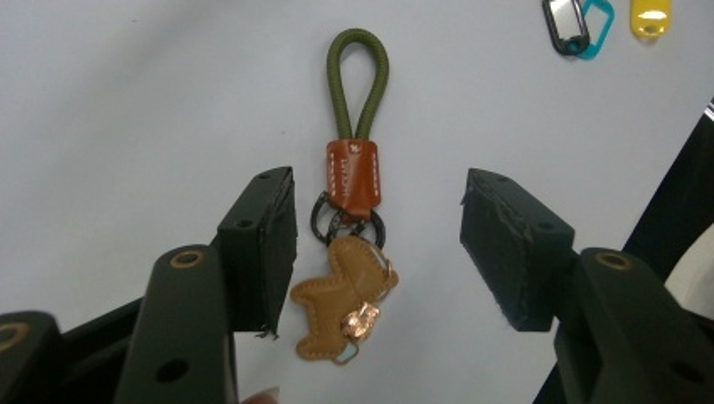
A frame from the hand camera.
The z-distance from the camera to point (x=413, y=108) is 20 cm.
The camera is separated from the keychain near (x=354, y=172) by 17 cm.
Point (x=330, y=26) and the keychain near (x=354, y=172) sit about 9 cm from each other.
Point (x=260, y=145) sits 18 cm from the camera.
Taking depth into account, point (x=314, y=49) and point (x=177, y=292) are 16 cm apart.
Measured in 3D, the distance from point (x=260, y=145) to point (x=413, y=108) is 8 cm.
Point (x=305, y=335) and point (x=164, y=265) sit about 11 cm from each other.
